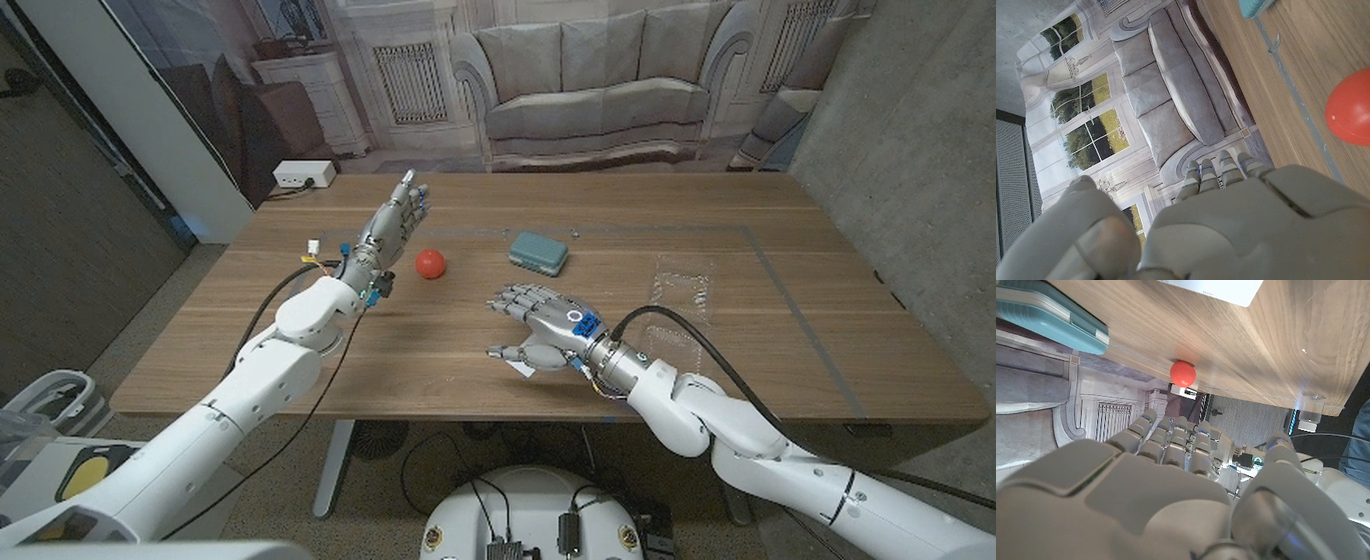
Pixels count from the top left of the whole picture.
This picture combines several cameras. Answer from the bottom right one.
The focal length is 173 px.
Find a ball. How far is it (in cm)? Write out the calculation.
Position in the image: (1183, 373)
Opposite edges: (1170, 373), (1195, 373)
Size in pixels = 1195 - 1170 = 25 px
Real size ≈ 5.8 cm
Distance = focal length · real size / size in pixels = 173 · 5.8 / 25 = 40.1 cm
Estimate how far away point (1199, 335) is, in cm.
23.9
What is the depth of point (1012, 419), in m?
0.472
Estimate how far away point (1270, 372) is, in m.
0.312
